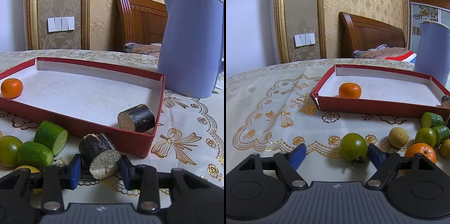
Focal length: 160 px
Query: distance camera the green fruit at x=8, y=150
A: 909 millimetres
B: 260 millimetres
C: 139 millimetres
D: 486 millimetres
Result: C
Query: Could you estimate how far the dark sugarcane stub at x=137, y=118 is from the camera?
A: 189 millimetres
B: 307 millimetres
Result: A
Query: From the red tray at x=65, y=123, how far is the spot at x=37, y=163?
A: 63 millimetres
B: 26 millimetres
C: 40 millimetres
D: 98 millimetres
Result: A
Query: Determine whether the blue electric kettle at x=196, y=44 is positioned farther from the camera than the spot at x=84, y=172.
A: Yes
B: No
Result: A
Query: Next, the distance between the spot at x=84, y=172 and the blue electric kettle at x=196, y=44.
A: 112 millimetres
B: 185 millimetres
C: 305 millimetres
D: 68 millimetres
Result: C
